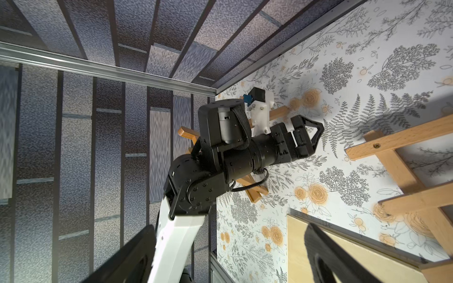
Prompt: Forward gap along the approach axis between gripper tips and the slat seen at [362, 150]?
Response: 152mm.

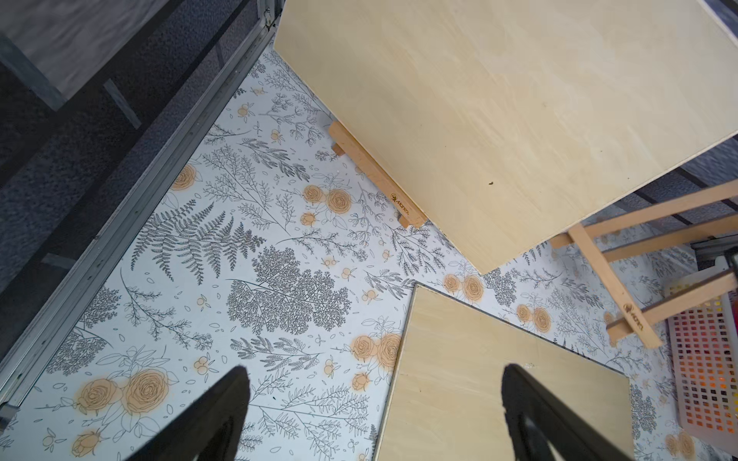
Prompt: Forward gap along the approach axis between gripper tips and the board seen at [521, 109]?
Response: 238mm.

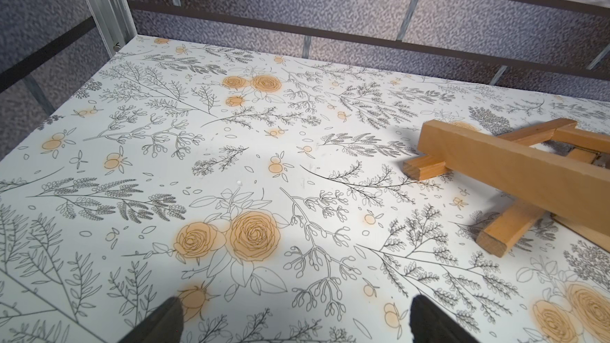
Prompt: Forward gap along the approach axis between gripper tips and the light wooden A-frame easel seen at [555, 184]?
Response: 85mm.

